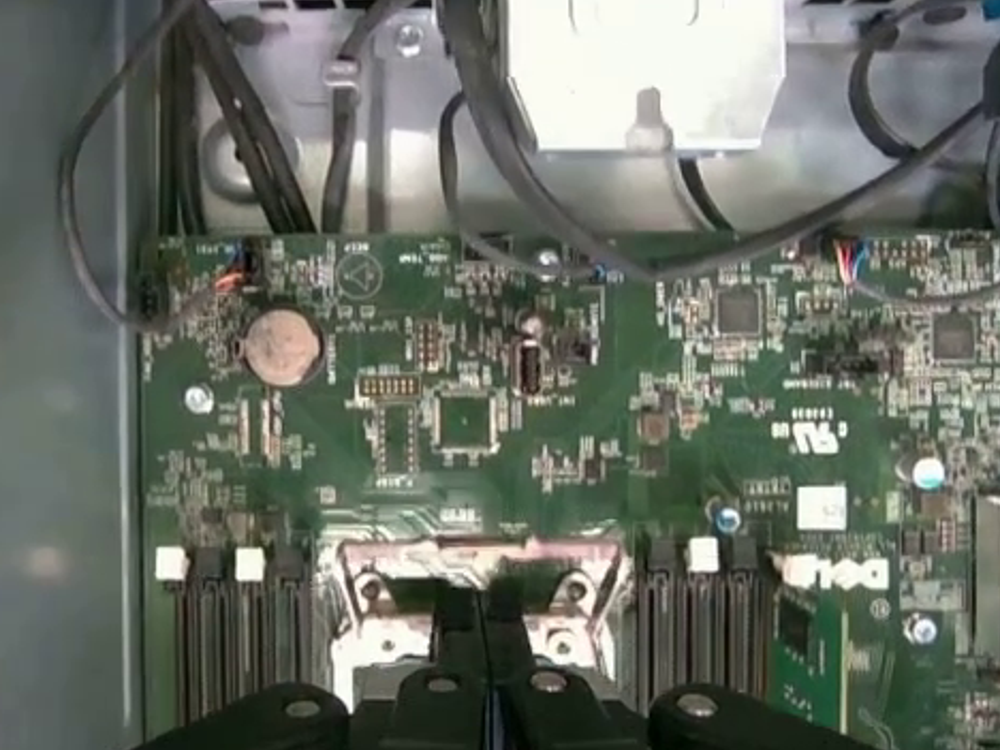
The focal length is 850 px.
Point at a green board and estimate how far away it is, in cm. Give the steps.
Location: (464, 398)
Edges: (141, 385), (973, 527)
Span in the image = √((973 - 141)² + (527 - 385)²) = 844 px
Real span ≈ 22.9 cm
Distance from the camera = focal length × real span / span in the image = 850 × 22.9 / 844 = 23.1 cm
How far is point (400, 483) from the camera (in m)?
0.230
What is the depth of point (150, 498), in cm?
23.1
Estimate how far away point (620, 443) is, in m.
0.228
